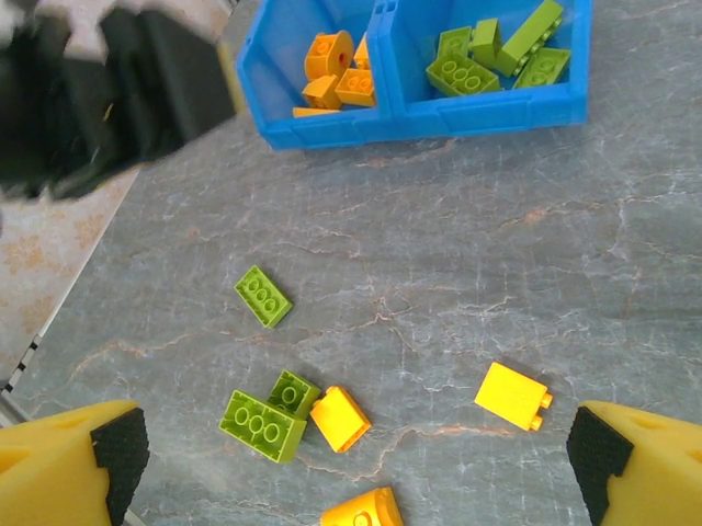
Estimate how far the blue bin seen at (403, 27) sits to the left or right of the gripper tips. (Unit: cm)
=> right: 4.0cm
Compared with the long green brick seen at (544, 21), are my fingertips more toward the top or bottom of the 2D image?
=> bottom
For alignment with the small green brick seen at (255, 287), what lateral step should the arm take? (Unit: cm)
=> left: 10.0cm
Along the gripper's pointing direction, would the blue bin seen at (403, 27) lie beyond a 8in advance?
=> yep
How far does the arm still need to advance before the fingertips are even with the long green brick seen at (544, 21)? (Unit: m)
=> roughly 0.363m
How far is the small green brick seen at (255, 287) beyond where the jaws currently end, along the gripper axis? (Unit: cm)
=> roughly 30.2cm
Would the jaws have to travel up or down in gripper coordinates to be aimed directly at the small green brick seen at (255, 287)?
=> down
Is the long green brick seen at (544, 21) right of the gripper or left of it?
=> right
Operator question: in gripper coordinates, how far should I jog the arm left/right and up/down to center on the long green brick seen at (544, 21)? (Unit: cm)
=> right: 16.7cm; up: 9.8cm
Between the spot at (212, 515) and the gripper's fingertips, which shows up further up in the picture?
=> the gripper's fingertips
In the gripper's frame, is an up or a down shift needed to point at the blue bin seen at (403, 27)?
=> up
